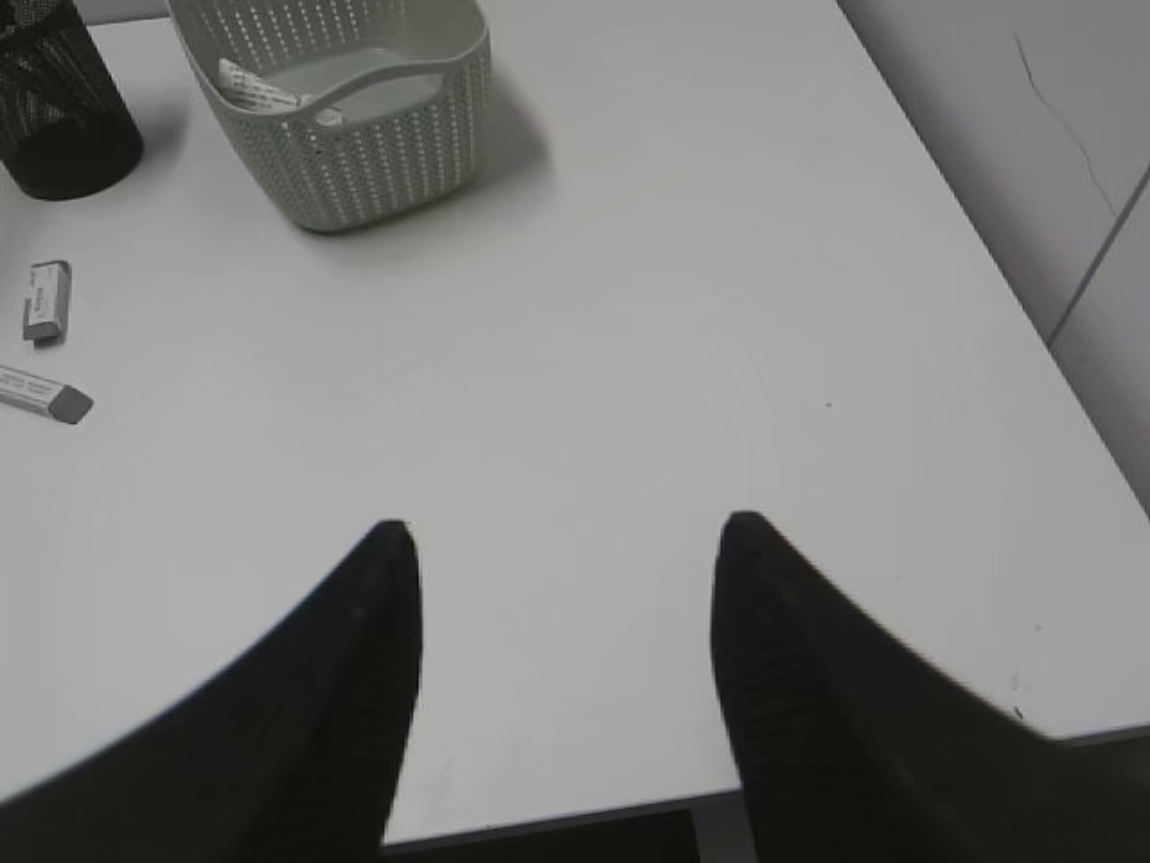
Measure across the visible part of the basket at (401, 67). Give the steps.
Real span: about 13.4 cm
Edge pixels: (216, 115), (482, 115)
Span in pixels = 482 - 216 = 266 px
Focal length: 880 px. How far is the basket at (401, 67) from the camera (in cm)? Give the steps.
Distance = focal length * real span / span in pixels = 880 * 13.4 / 266 = 44.3 cm
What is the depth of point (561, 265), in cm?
47.6
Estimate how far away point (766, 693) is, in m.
0.097
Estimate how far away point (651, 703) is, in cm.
33.3
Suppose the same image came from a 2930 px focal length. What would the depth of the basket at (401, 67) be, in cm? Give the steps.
Distance = focal length * real span / span in pixels = 2930 * 13.4 / 266 = 147.6 cm
